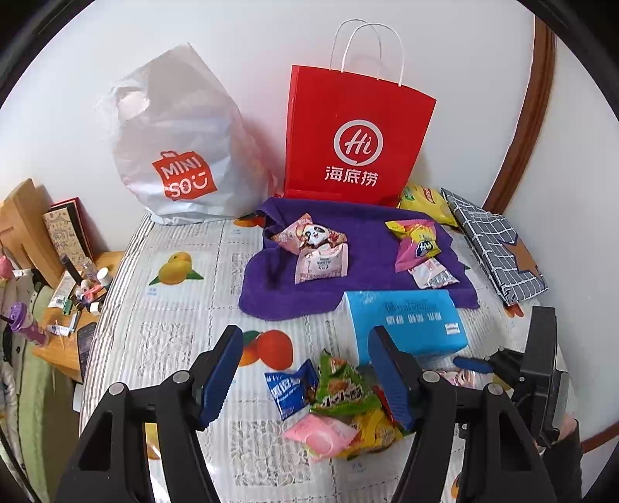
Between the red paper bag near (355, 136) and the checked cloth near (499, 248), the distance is 463 mm.
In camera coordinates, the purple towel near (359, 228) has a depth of 434 mm.
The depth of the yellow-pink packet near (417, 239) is 353 mm.
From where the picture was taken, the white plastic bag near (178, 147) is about 266 mm away.
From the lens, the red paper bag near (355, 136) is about 338 mm away.
